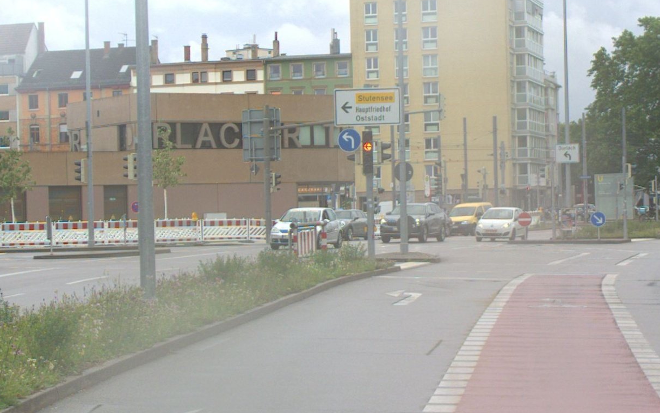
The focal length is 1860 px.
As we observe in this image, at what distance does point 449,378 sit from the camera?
1707cm

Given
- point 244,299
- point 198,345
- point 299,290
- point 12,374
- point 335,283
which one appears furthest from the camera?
point 335,283

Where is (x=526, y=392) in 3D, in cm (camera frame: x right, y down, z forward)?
(167, 157, 1593)

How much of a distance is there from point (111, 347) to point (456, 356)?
3.91 meters

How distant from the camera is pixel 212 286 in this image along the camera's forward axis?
28.9 m

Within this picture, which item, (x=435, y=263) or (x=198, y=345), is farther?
(x=435, y=263)

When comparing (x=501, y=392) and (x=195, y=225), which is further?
(x=195, y=225)

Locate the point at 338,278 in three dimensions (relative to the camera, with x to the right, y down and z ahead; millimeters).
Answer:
(161, 1306, 34271)

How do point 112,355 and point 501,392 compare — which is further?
point 112,355

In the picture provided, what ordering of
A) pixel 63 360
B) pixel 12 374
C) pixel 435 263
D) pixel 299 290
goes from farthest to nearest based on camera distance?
pixel 435 263, pixel 299 290, pixel 63 360, pixel 12 374

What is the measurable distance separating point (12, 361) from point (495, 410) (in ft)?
14.7

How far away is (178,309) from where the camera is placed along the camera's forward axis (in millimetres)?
22802

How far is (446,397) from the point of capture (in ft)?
51.1

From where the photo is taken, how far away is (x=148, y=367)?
705 inches

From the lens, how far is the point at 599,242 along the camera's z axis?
73.2m

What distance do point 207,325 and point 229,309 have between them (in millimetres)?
2940

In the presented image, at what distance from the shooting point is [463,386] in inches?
648

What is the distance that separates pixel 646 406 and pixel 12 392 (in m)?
5.06

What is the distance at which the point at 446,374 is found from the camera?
17787 mm

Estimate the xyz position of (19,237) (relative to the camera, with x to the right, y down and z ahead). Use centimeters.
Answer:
(-1254, 122, 7488)

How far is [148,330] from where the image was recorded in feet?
63.0

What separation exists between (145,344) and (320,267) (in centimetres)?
1662

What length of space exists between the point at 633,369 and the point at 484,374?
5.32ft
